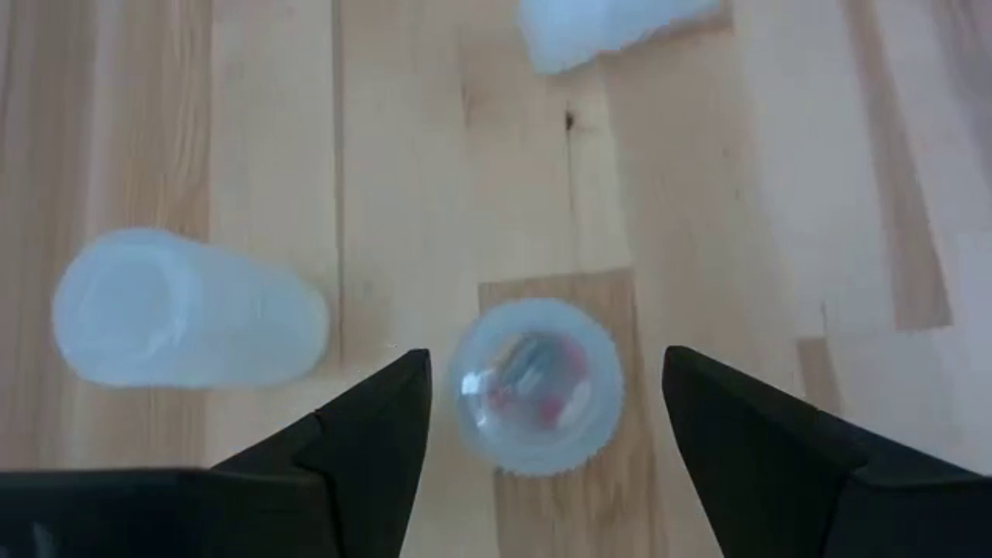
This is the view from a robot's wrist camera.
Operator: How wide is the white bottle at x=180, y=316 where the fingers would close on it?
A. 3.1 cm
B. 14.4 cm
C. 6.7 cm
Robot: A
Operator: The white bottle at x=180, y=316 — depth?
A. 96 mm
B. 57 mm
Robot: A
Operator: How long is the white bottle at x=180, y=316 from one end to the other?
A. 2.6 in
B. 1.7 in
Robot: A
